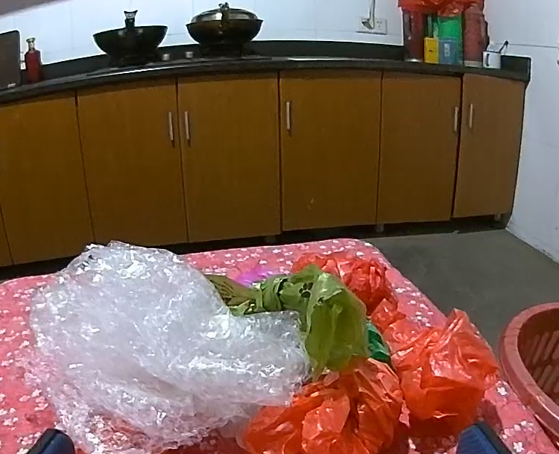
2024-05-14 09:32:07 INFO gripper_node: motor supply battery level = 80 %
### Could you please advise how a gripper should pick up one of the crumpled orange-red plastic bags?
Pinch a raised fold gently and lift slowly.

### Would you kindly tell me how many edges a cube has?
A cube has twelve edges.

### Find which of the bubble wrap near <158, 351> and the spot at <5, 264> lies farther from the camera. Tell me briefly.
It would be the spot at <5, 264>.

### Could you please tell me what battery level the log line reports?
80 %

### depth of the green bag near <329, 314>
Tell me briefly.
Approximately 0.24m.

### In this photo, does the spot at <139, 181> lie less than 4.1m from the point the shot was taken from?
yes

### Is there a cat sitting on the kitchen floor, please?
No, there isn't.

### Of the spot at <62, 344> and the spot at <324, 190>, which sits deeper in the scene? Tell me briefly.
The spot at <324, 190> is deeper.

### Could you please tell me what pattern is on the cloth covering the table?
It has a pattern of small pale flowers.

